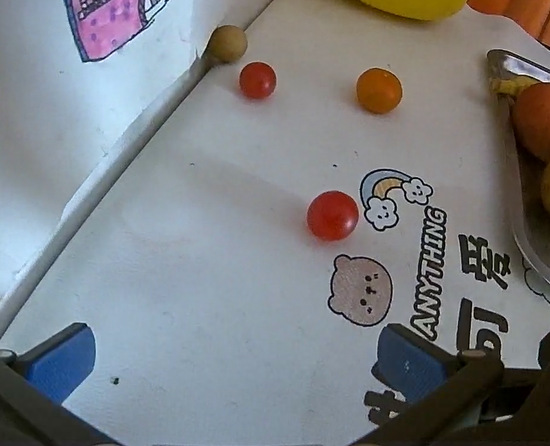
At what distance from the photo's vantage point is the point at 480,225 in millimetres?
256

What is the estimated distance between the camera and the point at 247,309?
194mm

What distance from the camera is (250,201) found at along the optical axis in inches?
9.12

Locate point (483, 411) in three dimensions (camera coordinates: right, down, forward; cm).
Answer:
(4.7, 4.1, 8.4)

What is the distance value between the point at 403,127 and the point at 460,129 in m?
0.054

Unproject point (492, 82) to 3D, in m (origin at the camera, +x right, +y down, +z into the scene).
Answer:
(0.187, -0.118, 0.332)

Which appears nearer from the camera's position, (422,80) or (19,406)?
(19,406)

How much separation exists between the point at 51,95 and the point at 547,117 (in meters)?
0.326

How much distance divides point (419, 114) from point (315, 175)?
11.8 centimetres

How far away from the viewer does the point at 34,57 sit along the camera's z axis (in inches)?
4.92

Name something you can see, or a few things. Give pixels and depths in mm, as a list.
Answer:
- tan round fruit (226,43): 288 mm

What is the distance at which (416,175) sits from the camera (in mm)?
271

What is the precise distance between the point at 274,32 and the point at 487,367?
1.080 feet

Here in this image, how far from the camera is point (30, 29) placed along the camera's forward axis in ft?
0.387

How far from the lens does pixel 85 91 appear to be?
15.8 cm

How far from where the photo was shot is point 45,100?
137 millimetres

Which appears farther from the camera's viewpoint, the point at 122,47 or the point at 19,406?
the point at 122,47

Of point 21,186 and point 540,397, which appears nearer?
point 540,397
